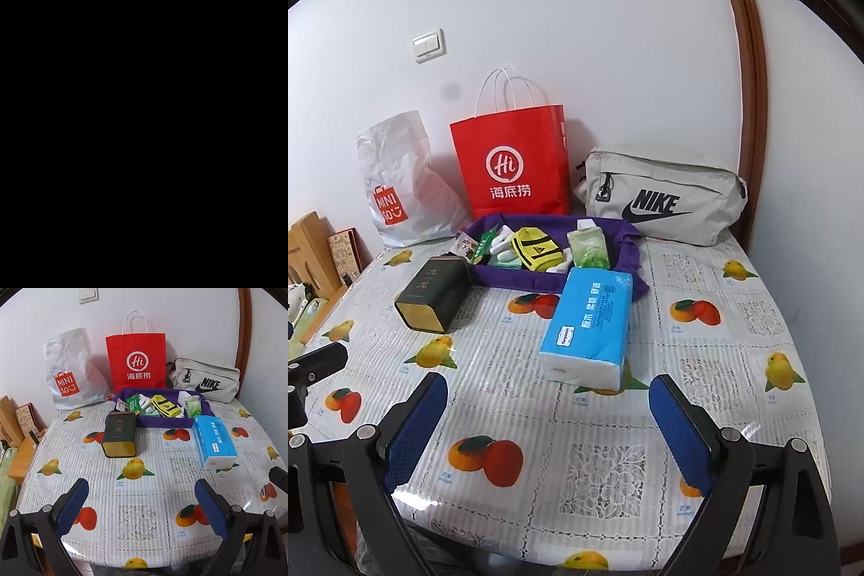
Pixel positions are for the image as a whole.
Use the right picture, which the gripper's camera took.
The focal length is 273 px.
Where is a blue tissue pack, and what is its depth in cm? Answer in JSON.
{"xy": [589, 326], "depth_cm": 29.7}
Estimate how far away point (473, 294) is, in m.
0.458
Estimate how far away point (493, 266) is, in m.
0.485
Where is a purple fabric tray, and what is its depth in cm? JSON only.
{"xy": [525, 284], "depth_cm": 43.9}
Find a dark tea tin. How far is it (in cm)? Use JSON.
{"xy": [435, 295], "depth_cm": 37.0}
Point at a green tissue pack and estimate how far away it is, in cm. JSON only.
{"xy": [589, 250], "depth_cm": 43.1}
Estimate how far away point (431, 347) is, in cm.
37.7
